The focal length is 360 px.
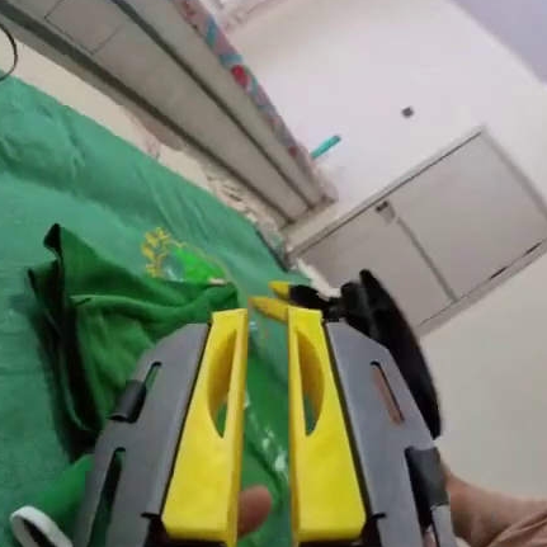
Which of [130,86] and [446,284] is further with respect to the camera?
[446,284]

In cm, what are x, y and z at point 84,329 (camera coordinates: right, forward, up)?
(-16.8, 28.9, -4.6)

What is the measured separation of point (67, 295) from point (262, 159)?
2.253m

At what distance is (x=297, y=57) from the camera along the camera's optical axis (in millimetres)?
3726

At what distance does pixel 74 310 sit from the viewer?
0.279 metres

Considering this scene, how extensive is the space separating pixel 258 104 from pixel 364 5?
3.066 m

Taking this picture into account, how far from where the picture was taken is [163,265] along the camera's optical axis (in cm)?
58.0

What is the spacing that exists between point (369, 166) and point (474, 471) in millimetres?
3032

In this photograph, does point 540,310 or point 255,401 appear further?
point 540,310

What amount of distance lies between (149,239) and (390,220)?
117.94 inches

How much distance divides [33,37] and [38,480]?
4.718 ft

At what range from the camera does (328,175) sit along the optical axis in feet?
11.501

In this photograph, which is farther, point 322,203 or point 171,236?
point 322,203

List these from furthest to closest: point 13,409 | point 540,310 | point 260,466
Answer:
1. point 540,310
2. point 260,466
3. point 13,409

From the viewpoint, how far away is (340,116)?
352.5 cm

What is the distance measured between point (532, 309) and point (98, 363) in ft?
11.313

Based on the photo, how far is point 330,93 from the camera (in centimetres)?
358.0

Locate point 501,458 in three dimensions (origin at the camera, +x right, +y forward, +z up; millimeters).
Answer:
(2067, 2522, -1598)

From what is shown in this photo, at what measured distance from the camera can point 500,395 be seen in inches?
104.37

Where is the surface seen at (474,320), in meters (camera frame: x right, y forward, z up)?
(1.781, 2.861, -0.378)

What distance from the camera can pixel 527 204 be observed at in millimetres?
2845

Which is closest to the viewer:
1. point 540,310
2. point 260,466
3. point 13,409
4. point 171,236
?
point 13,409

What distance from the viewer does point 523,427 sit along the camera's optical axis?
2516 millimetres
